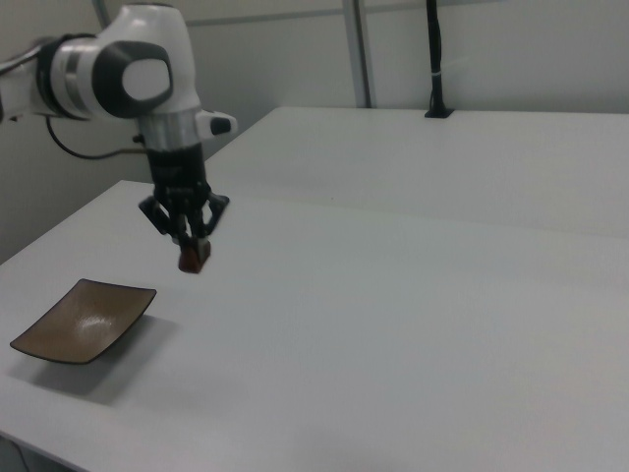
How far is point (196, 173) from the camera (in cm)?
82.3
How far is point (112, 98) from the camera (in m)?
0.680
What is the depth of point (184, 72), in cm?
76.7
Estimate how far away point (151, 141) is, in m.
0.787
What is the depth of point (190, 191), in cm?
84.2
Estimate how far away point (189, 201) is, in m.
0.839
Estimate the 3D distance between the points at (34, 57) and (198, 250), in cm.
33.1
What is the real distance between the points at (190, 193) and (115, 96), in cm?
19.8
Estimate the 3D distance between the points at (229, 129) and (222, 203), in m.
0.104
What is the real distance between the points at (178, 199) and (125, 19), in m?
0.250
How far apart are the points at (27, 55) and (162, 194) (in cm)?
24.4
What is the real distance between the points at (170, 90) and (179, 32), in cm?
7.6
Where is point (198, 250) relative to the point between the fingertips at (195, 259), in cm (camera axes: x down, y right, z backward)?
-1.4, 0.9, 2.1
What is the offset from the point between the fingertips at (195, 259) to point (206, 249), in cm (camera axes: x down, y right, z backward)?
-1.5, 2.0, 1.1
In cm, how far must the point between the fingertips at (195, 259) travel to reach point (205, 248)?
2.9
